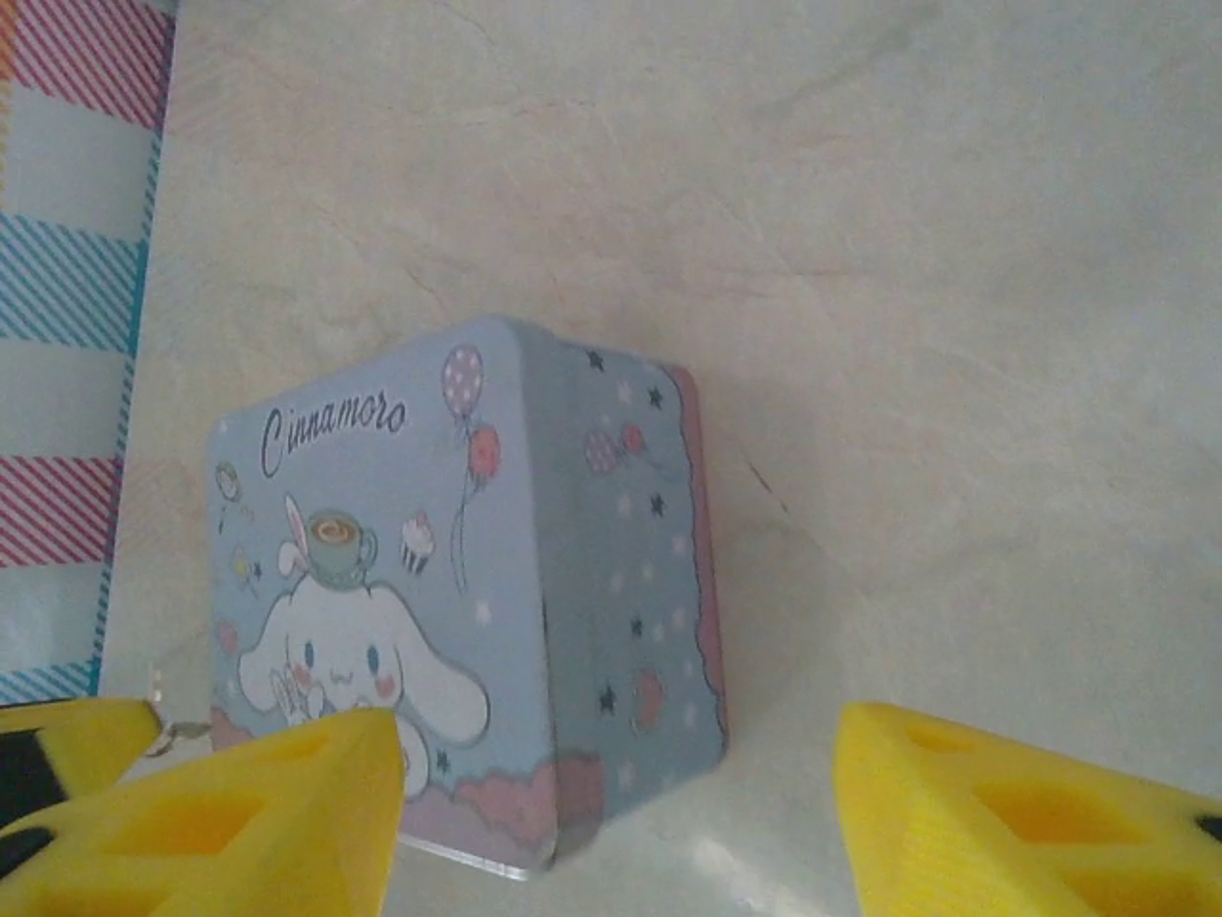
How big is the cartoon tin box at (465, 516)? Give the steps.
True span ≈ 12.8 cm
Edge pixels: (462, 325), (471, 860)
Span in the image = √((471 − 462)² + (860 − 325)²) = 535 px
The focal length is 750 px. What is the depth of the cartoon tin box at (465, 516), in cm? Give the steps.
Distance from the camera = focal length × true span / span in the image = 750 × 12.8 / 535 = 17.9 cm
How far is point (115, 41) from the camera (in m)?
0.553
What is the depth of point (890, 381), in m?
0.191
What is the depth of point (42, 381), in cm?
56.5
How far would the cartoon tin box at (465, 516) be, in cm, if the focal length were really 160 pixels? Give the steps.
Distance from the camera = focal length × true span / span in the image = 160 × 12.8 / 535 = 3.8 cm
